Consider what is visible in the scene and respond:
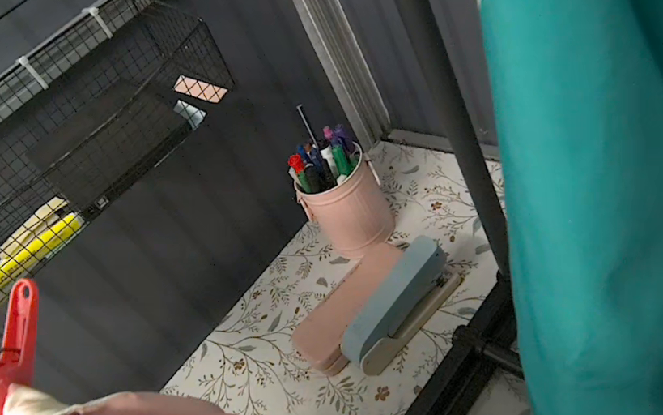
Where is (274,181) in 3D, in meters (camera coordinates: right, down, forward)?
(-0.087, -0.035, 0.828)

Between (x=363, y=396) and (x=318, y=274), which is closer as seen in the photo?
(x=363, y=396)

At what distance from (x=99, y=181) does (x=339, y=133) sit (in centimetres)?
28.0

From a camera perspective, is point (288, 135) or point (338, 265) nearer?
point (338, 265)

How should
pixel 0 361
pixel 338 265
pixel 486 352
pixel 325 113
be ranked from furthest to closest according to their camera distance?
1. pixel 325 113
2. pixel 338 265
3. pixel 486 352
4. pixel 0 361

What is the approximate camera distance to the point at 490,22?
0.135m

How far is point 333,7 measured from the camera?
0.805 meters

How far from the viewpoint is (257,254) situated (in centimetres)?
82.9

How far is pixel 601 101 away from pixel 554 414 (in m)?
0.108

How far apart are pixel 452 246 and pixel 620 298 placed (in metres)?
0.509

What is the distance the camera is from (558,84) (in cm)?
13.2

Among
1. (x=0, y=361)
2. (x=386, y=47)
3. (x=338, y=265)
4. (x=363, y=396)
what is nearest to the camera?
(x=0, y=361)

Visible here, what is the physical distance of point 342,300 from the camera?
63.4 cm

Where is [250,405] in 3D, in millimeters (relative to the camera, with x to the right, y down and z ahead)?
(-95, 216, 630)

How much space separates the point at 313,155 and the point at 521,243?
50.7 cm

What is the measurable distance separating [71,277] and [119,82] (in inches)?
8.97

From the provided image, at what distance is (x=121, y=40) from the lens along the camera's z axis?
63.9 cm

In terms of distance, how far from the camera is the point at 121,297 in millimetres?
710

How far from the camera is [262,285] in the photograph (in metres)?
0.774

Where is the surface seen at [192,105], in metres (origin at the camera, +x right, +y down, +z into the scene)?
(-0.151, -0.102, 0.597)

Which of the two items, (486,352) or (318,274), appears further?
(318,274)

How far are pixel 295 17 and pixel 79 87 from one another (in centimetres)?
32.0

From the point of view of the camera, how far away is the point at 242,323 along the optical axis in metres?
0.735
